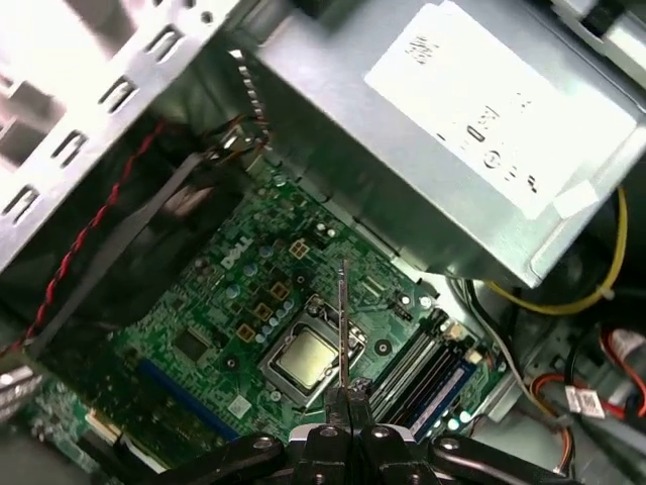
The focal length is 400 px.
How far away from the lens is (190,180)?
14.1cm

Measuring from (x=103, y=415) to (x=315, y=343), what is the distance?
0.13 meters

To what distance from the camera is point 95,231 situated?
132 mm

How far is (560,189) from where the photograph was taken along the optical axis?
0.466 feet

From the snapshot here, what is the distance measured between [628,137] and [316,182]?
6.83 inches

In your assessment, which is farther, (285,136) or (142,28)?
(285,136)

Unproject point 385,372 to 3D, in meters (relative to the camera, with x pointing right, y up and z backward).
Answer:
(0.044, -0.087, -0.279)

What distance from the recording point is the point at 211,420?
0.27 metres

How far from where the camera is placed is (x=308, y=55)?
140 millimetres

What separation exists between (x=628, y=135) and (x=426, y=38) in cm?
8.1

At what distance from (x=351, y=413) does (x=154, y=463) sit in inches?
5.12

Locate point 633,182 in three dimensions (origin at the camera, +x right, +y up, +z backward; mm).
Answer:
(155, 33, -196)

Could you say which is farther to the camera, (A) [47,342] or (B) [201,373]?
(B) [201,373]

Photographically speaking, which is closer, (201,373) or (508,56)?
(508,56)

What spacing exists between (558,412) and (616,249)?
0.12 meters

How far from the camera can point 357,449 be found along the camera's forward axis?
0.382ft

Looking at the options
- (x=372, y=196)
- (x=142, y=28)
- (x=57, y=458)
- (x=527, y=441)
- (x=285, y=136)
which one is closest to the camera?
(x=142, y=28)

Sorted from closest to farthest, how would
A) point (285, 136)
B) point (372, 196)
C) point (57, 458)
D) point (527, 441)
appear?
point (372, 196) < point (285, 136) < point (57, 458) < point (527, 441)

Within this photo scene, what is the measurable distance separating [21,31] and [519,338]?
42.6 cm

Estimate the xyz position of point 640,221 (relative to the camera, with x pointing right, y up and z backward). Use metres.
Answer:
(0.180, 0.015, -0.224)

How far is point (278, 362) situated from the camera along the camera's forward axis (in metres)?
0.27

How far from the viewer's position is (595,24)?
135 mm

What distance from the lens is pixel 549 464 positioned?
301 mm
